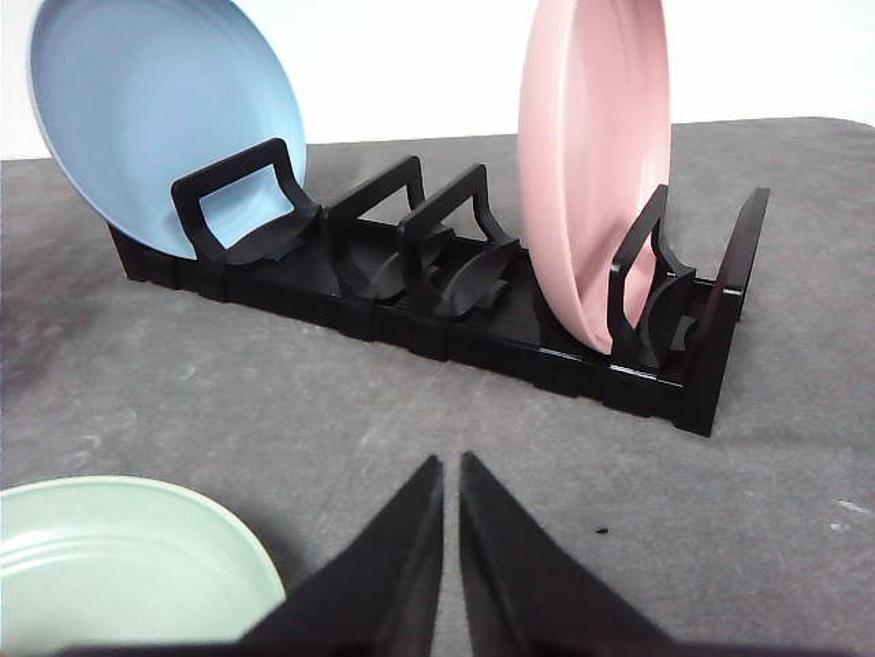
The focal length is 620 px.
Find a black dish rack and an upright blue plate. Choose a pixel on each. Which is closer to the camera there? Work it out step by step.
Black dish rack: at (451, 294), depth ~ 35.7 cm
Upright blue plate: at (164, 117), depth ~ 43.0 cm
Depths: 35.7 < 43.0
Closer: black dish rack
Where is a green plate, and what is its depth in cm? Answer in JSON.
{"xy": [125, 561], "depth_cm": 23.6}
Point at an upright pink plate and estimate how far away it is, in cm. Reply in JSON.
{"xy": [595, 159], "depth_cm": 34.3}
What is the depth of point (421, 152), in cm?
65.5
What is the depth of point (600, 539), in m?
0.246
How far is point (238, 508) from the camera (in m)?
0.267
